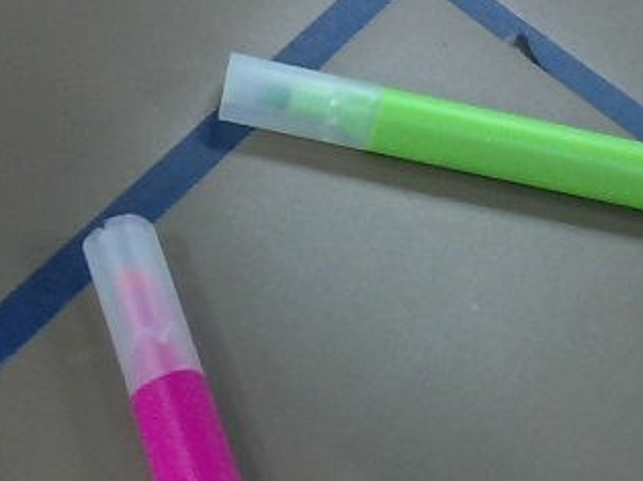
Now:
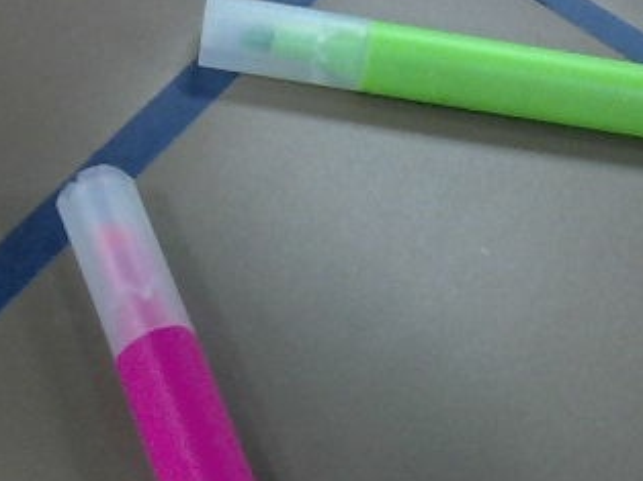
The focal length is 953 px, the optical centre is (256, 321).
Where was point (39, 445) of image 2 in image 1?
[57, 472]
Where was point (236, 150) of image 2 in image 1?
[250, 200]
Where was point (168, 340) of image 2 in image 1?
[181, 383]
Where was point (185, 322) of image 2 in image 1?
[197, 366]
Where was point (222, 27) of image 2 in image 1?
[242, 86]
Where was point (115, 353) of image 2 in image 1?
[131, 391]
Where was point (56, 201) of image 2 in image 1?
[82, 244]
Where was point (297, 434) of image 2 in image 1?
[293, 473]
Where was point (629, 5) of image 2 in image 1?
[626, 75]
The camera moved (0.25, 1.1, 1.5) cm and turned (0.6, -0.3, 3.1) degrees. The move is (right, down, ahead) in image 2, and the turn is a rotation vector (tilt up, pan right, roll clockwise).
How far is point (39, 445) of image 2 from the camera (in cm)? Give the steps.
In image 1: (57, 472)
Lens distortion: small
With the camera's turn undone = (57, 472) rotated by (-0.6, 0.3, -3.1) degrees = (71, 493)
Shift in y = 493 - 445 = 48 px
Pixels from centre = 493 - 321 = 172 px
Depth = (focal length * move down - pixels from centre * move ahead) / shift = (953 * 1.1 - 172 * 1.5) / 48 = (1048.3 - 258) / 48 = 790.3 / 48 = 16.5 cm
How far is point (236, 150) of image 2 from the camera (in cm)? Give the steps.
In image 1: (250, 200)
Lens distortion: small
With the camera's turn undone = (250, 200) rotated by (-0.6, 0.3, -3.1) degrees = (249, 210)
Shift in y = 210 - 150 = 60 px
Pixels from centre = 210 - 321 = -111 px
Depth = (focal length * move down - pixels from centre * move ahead) / shift = (953 * 1.1 - (-111) * 1.5) / 60 = (1048.3 - (-166.5)) / 60 = 1214.8 / 60 = 20.2 cm
